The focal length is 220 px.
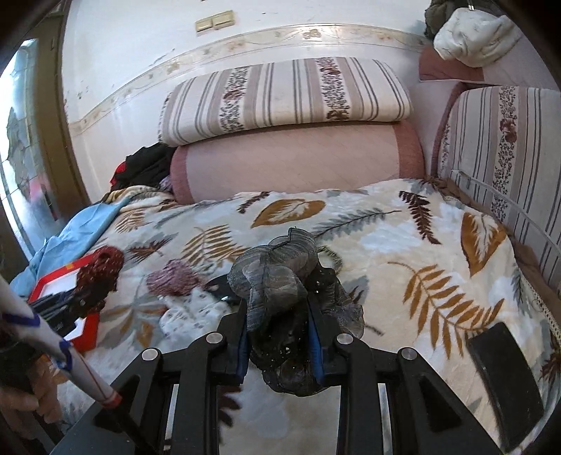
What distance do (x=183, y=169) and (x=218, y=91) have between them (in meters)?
0.265

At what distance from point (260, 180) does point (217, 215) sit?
0.172 m

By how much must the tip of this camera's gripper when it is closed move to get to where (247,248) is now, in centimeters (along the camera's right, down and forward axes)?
(-4.9, -2.6, 22.0)

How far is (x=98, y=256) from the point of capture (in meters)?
0.160

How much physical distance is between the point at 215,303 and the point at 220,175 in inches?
17.68

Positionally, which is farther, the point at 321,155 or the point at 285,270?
the point at 321,155

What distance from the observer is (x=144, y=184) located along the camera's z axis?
0.679 metres

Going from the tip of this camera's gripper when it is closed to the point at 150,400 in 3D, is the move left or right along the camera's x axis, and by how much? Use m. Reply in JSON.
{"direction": "left", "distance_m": 0.039}

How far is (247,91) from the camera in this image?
0.487m

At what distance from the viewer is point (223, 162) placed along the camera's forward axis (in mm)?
575

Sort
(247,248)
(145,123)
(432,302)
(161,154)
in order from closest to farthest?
1. (432,302)
2. (247,248)
3. (161,154)
4. (145,123)

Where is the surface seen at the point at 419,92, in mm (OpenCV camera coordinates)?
(504, -529, 495)

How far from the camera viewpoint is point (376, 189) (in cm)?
49.0

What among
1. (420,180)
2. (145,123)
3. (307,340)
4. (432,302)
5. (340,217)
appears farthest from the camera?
(145,123)

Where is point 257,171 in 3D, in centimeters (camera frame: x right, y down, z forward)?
(-5.2, -19.4, 57.0)

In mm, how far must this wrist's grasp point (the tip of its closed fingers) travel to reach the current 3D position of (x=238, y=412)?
122

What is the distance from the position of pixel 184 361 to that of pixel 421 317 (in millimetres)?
239

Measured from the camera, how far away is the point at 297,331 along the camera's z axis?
9.4 centimetres

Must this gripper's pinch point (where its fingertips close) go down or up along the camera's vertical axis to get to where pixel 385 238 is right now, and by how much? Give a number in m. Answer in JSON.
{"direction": "up", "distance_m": 0.041}

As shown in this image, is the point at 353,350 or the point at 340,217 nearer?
the point at 353,350

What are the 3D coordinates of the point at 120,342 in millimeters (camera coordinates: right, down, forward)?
(-213, 137, 212)

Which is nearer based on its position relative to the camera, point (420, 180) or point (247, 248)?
point (247, 248)

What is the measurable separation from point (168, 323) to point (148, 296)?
11.1 cm

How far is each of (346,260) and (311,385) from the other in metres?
0.225

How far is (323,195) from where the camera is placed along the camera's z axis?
498 millimetres

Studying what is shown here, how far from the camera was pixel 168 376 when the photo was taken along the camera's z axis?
5.9 centimetres

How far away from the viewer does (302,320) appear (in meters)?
0.096
